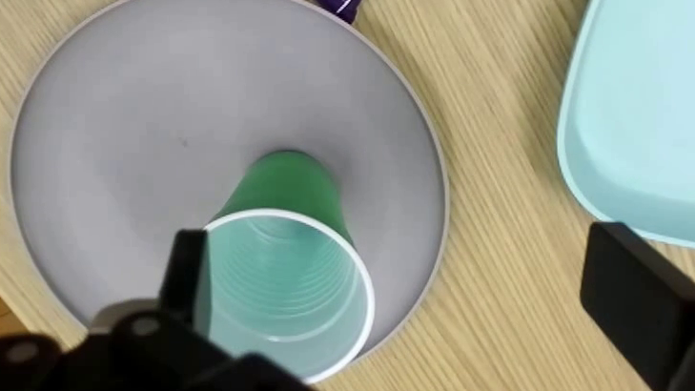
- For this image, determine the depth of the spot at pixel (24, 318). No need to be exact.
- Maybe 47 cm.
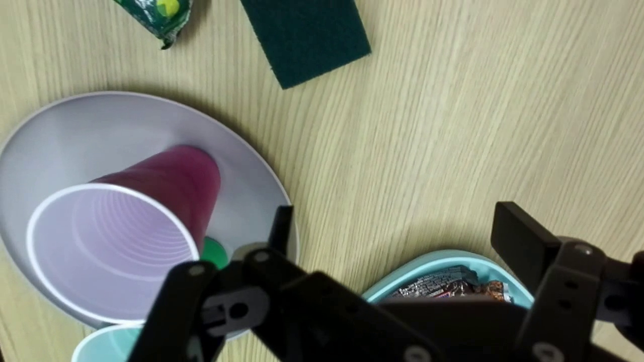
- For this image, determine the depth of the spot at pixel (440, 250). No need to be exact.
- Maybe 34 cm.
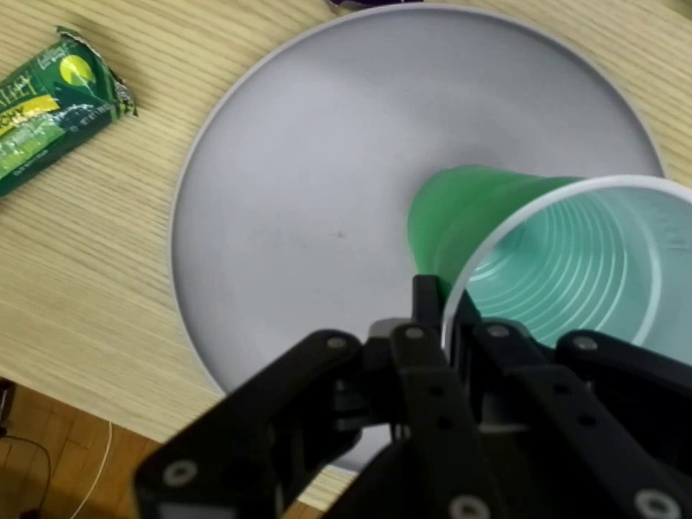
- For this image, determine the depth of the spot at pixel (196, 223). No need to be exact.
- Maybe 29 cm.
